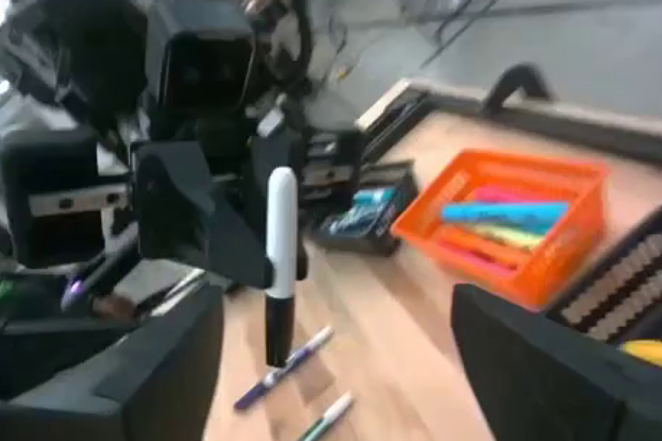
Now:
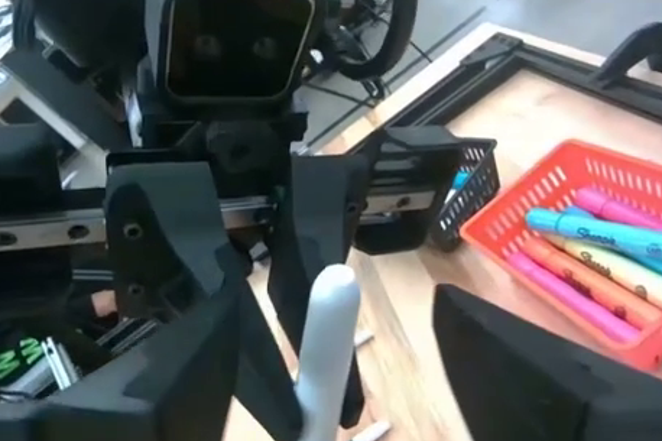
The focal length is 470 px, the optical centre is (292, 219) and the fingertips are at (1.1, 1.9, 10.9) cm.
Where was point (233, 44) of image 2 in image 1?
[206, 72]
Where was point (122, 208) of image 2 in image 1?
[145, 173]
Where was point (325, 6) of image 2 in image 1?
[261, 46]
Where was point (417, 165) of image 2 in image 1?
[336, 148]
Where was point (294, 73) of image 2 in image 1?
[245, 92]
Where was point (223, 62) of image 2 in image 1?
[200, 85]
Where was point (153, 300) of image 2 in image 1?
[164, 243]
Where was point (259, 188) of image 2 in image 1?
[230, 168]
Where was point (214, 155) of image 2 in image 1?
[200, 140]
